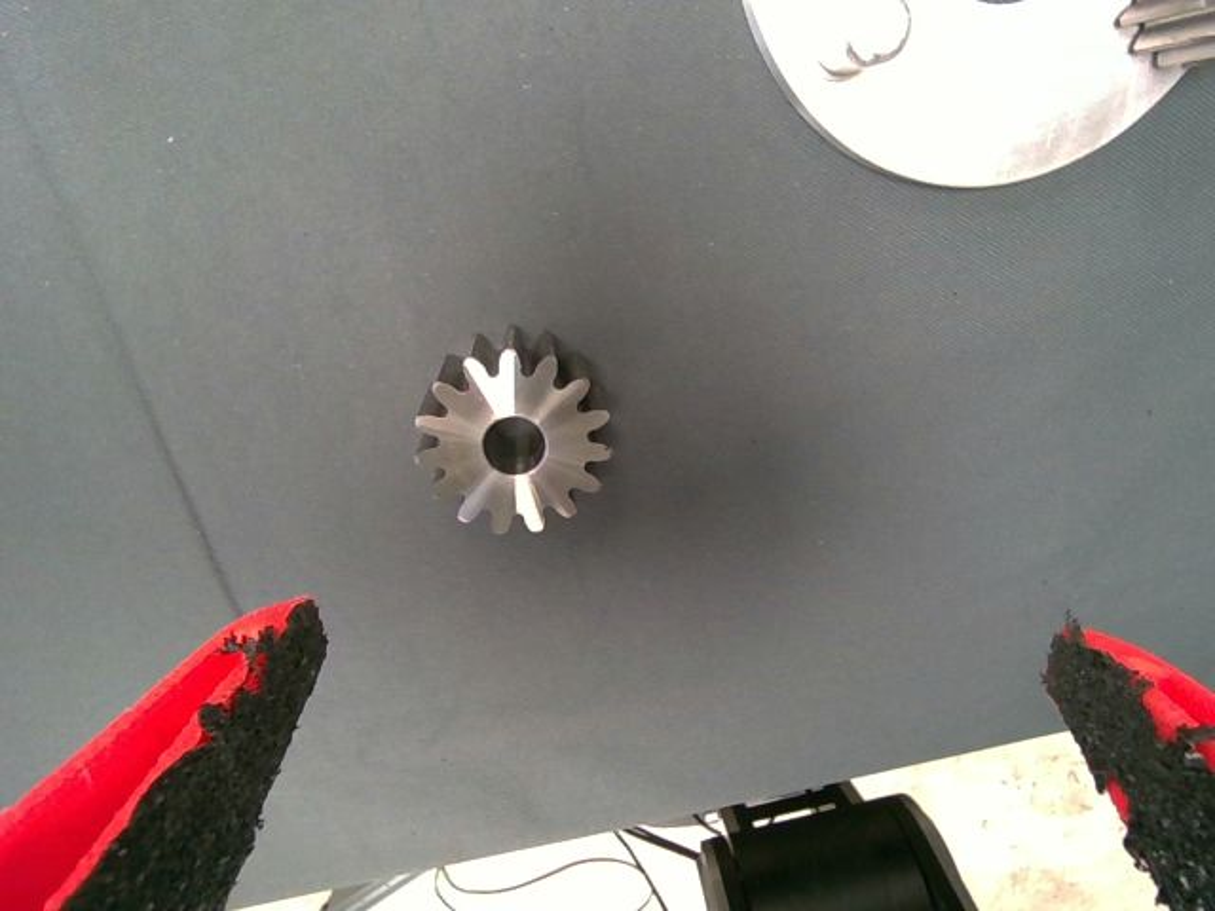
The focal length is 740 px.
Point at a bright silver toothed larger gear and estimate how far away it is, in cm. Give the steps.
Position in the image: (513, 443)
Edge pixels: (459, 359), (572, 514)
Apparent size = sqrt((572 - 459)**2 + (514 - 359)**2) = 192 px
Actual size ~ 5.2 cm
Depth = focal length * actual size / apparent size = 740 * 5.2 / 192 = 20.0 cm
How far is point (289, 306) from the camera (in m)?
0.207
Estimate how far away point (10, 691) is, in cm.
24.1
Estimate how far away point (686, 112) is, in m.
0.200
